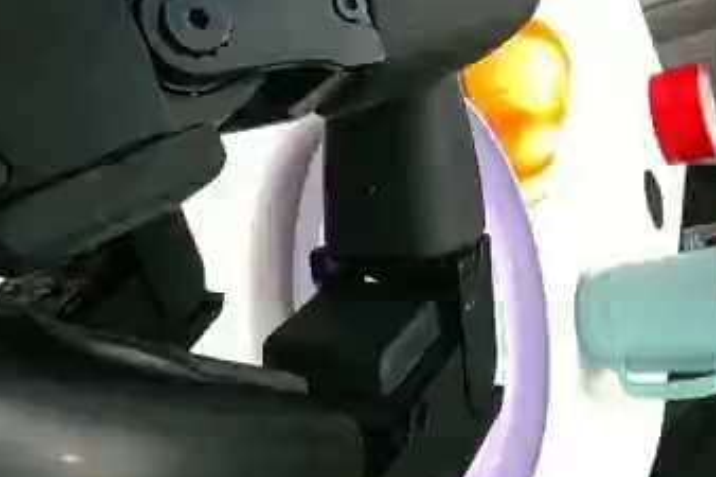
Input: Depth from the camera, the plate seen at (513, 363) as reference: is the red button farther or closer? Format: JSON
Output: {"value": "farther"}
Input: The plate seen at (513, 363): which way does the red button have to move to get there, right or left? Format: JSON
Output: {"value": "left"}
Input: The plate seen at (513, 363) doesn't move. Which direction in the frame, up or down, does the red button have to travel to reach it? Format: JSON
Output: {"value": "down"}
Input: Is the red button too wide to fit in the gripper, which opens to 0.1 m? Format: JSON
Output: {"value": false}
